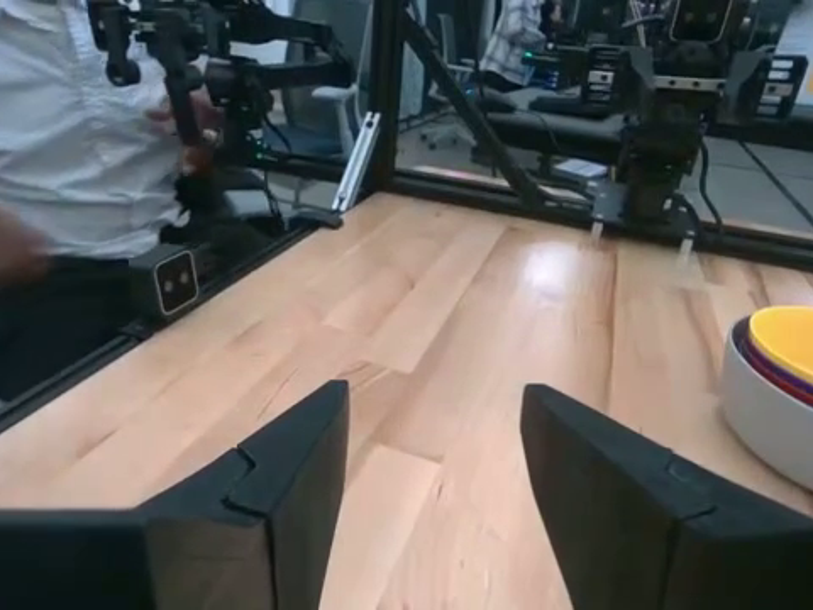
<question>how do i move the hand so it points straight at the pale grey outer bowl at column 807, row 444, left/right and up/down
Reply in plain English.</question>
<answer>Go 9 inches to the right and 5 inches down.</answer>
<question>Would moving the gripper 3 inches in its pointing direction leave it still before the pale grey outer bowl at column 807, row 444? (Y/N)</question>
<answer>Y</answer>
